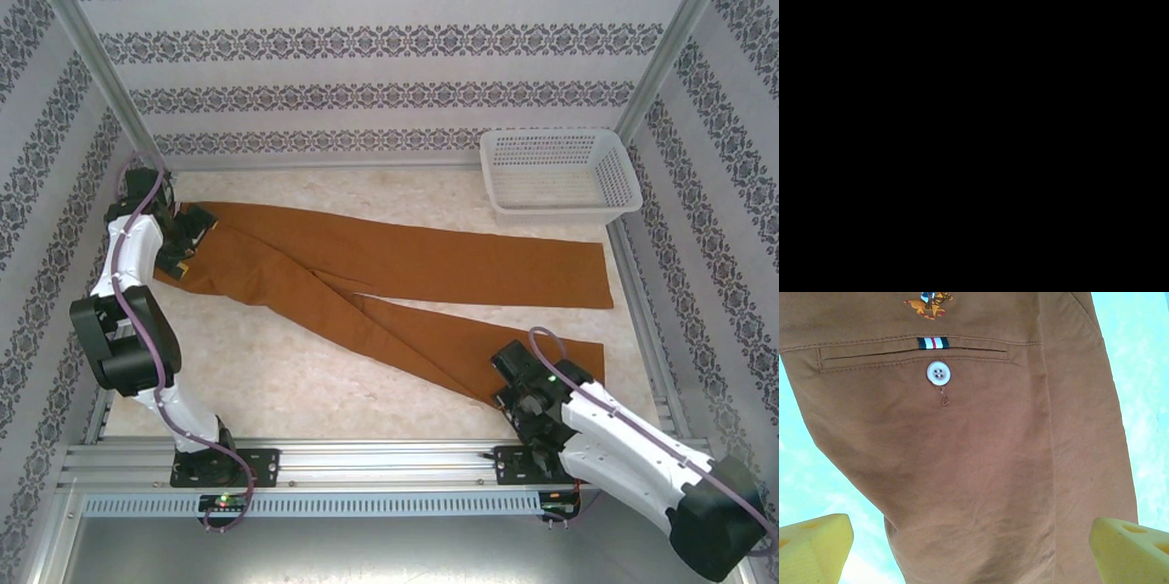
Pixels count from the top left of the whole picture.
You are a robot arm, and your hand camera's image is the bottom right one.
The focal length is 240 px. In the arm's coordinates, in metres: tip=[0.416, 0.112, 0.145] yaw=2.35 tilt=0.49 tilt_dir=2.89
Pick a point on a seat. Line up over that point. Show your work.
Seat: pixel (812, 481)
Going straight down, the gripper lands at: (927, 473)
Offset right in the picture ≈ -0.076 m
Offset up in the picture ≈ -0.017 m
Picture right, in the arm's axes = (cos(yaw), sin(yaw)) = (cos(2.35), sin(2.35)) = (-0.703, 0.711)
Picture up, in the arm's axes = (-sin(yaw), cos(yaw)) = (-0.711, -0.703)
Move = offset right × picture right + offset up × picture up = -0.076 × (-0.703, 0.711) + (-0.017) × (-0.711, -0.703) = (0.066, -0.042) m
Goal = tip + move = (0.416, 0.112) + (0.066, -0.042) = (0.482, 0.070) m
Length of the move = √(0.066² + (-0.042)²) = 0.078 m
Lined up before moving (within 0.02 m)? 0.078 ≥ 0.02, so no
